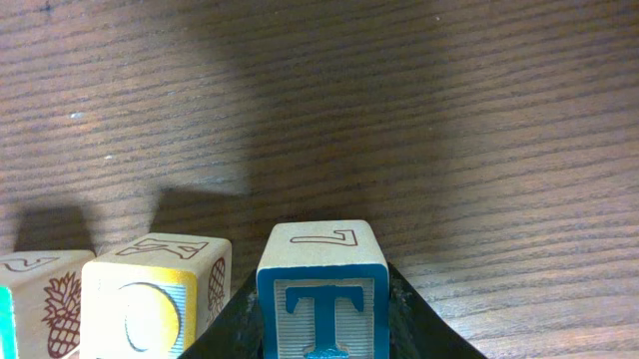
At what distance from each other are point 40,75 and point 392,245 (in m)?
0.131

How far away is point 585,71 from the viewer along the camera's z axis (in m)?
0.101

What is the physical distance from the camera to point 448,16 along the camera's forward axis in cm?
10.1

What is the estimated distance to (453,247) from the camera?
10.6cm

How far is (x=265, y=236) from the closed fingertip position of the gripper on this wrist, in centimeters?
2.6

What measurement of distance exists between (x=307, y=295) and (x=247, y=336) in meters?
0.016

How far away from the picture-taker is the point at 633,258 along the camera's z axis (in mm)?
104

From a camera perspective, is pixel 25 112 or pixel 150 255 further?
pixel 25 112

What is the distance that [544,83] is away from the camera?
0.101m

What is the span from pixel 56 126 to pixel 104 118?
17mm

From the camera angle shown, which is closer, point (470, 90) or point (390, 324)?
point (390, 324)

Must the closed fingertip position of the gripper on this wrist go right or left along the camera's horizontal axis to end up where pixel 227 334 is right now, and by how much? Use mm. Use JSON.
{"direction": "left", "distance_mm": 17}

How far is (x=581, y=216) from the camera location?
10.4cm

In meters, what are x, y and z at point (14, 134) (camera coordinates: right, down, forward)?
(-0.103, -0.015, 0.109)

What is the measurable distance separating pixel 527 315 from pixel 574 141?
5.9 centimetres

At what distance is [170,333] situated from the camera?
7.8cm

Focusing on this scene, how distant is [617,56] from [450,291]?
9.0cm

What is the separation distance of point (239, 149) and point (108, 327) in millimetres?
60

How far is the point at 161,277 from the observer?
0.078 meters

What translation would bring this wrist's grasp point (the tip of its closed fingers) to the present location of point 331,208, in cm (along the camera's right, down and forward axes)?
(0.5, -2.5, 1.2)

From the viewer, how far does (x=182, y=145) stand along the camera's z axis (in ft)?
0.352

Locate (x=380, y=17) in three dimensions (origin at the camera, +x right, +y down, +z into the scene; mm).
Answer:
(20, -51, 102)

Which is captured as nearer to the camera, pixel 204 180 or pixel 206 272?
pixel 206 272

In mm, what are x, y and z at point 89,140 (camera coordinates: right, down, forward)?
(-77, -13, 108)
